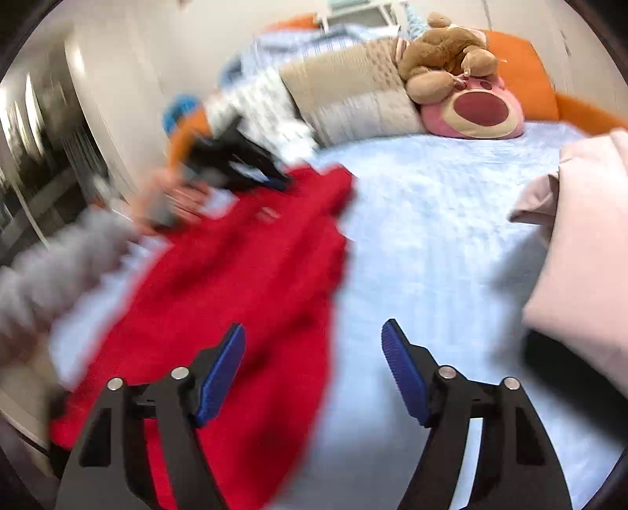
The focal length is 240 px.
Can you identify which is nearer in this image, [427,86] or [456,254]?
[456,254]

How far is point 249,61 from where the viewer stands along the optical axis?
846 millimetres

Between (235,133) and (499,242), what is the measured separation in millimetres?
367

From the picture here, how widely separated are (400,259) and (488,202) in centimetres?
18.7

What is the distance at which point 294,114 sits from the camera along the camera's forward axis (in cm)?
74.4

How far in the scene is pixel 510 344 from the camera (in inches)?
5.78

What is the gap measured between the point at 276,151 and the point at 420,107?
1.683ft

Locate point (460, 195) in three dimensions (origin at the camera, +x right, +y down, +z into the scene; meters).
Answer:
(0.237, -0.104, 0.320)

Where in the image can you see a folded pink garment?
(581, 243)

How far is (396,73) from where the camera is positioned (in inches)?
21.02

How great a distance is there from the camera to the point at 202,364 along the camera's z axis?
8.0 cm

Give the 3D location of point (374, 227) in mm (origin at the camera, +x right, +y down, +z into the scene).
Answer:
(89, -47, 333)

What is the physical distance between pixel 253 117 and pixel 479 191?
2.471ft

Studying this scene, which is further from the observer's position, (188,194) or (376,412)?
(188,194)

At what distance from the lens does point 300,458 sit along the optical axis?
0.451ft

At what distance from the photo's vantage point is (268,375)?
0.623 feet

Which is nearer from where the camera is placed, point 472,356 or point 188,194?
point 472,356

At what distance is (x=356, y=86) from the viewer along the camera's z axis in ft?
1.878
